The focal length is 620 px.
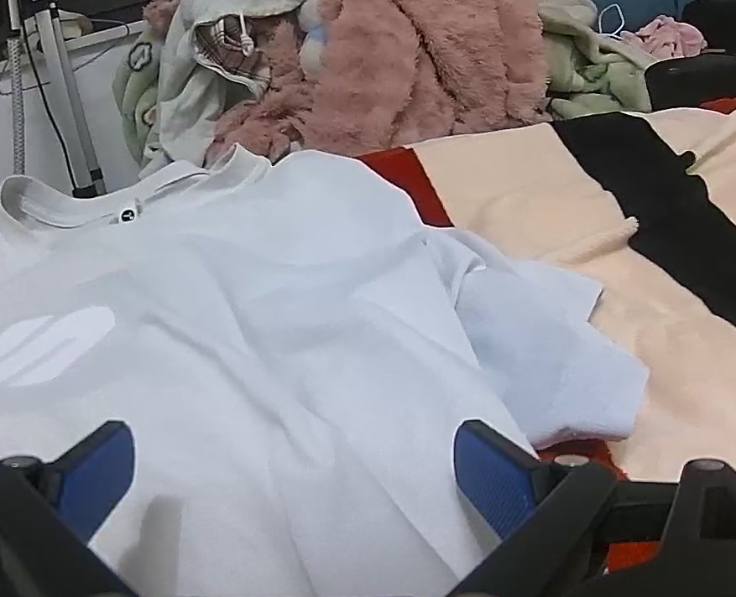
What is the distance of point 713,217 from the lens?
368 millimetres

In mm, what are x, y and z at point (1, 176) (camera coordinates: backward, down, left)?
(-1426, -324, 966)

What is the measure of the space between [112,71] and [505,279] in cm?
134.3

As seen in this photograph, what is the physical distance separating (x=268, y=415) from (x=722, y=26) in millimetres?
1738

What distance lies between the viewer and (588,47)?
1128 mm

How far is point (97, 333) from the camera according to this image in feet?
0.922

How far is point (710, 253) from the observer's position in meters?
0.335

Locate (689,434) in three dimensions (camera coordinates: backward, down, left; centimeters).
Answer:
(-21.6, 5.3, -12.6)

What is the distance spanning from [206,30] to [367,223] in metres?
0.808

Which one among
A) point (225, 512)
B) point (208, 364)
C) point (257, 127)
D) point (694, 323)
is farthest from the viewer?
point (257, 127)

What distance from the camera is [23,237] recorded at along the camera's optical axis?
41.3cm

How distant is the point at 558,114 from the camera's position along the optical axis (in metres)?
1.123

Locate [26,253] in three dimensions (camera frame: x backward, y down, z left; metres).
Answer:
(-0.397, -0.031, 0.243)

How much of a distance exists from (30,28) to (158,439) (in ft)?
4.032

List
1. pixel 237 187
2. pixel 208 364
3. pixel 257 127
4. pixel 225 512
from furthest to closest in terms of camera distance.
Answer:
pixel 257 127
pixel 237 187
pixel 208 364
pixel 225 512

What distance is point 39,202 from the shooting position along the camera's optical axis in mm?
449

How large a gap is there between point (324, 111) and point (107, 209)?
556 millimetres

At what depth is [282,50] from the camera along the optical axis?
1.031m

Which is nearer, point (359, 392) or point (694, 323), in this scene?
point (359, 392)

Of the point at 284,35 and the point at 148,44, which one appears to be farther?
the point at 148,44

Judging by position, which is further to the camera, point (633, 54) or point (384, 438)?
point (633, 54)

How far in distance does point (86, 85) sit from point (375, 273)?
132.9 centimetres

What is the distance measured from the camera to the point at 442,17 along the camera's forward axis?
0.970 metres
